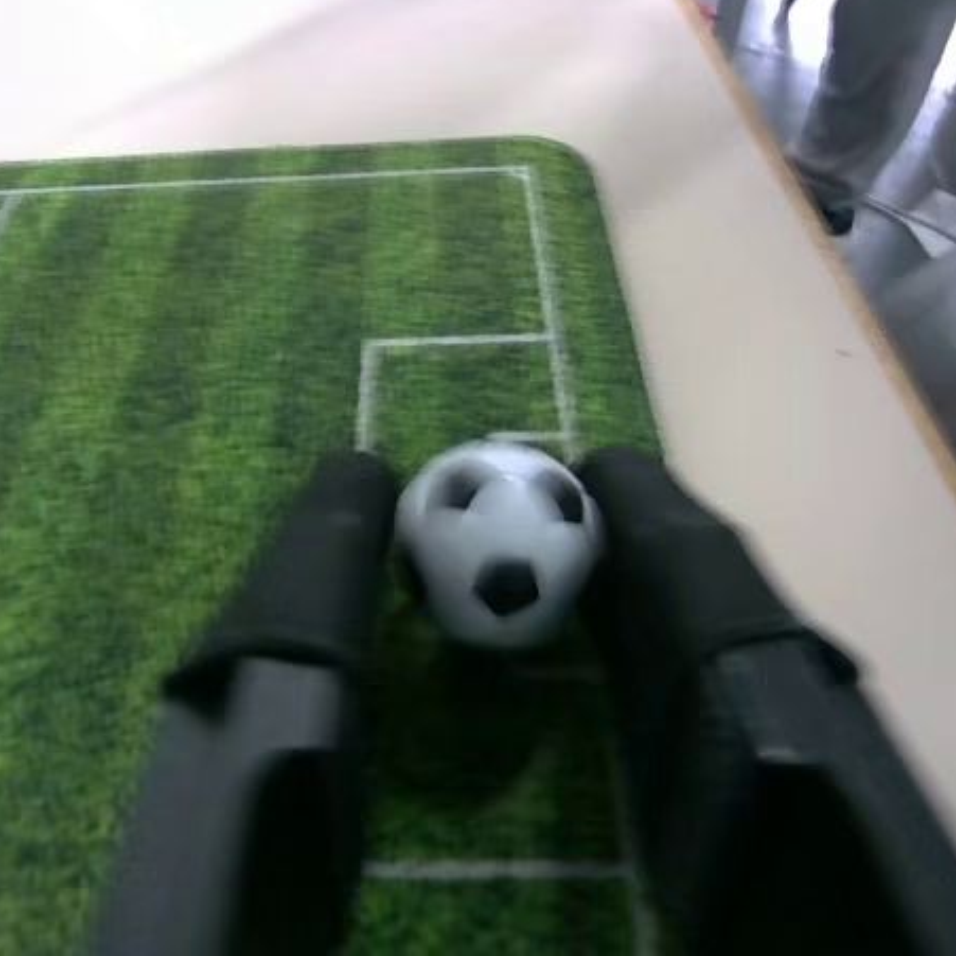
1. Depth of the soccer ball @ x=497, y=539 from the viewer? (Unit: cm)
Around 8.3cm.
2. Planning a pinch grasp on the soccer ball @ x=497, y=539: how wide is it? (Unit: cm)
Looks like 2.2cm.
